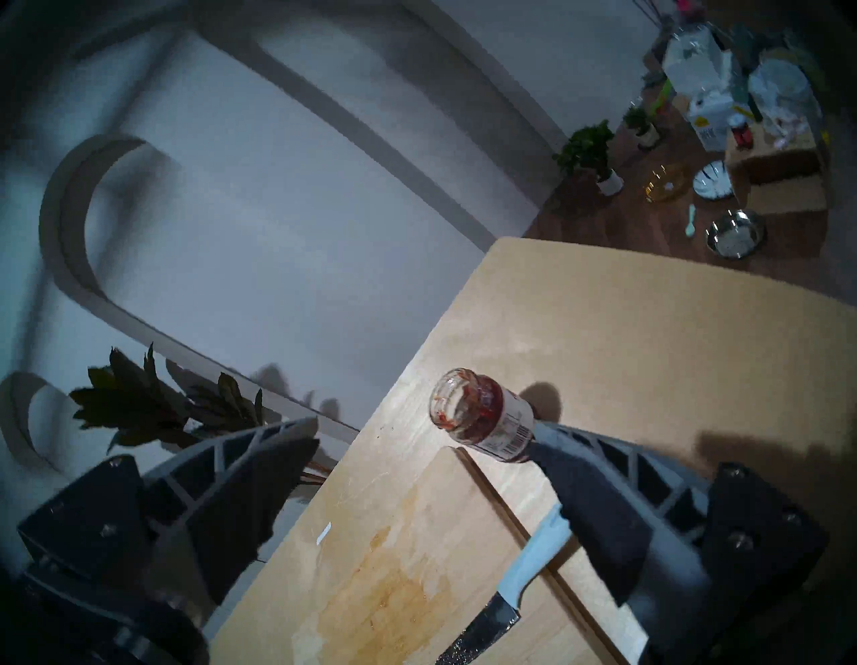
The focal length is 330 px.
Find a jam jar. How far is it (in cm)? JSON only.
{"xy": [484, 418], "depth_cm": 23.8}
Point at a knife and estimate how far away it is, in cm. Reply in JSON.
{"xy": [533, 565], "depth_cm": 19.1}
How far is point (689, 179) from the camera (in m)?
1.134
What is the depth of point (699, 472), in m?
0.165
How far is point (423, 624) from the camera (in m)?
0.234
